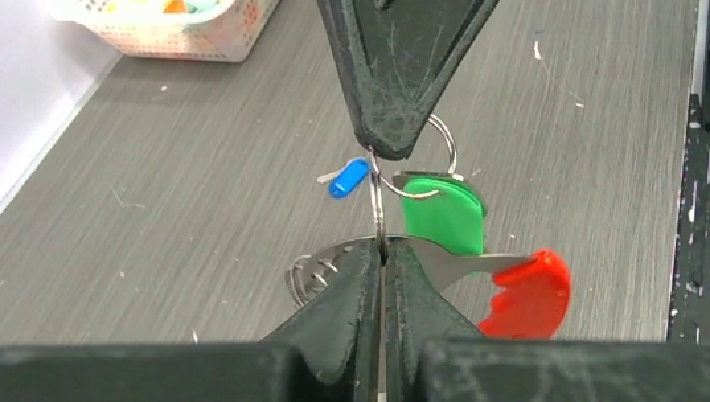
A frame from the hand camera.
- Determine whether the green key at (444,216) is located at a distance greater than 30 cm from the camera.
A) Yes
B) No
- B
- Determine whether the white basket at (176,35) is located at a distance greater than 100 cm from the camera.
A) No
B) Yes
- A
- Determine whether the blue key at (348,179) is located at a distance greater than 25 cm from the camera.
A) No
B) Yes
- B
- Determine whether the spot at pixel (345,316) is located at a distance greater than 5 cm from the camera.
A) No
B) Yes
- B
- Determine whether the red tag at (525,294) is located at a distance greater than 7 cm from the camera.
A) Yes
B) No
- A
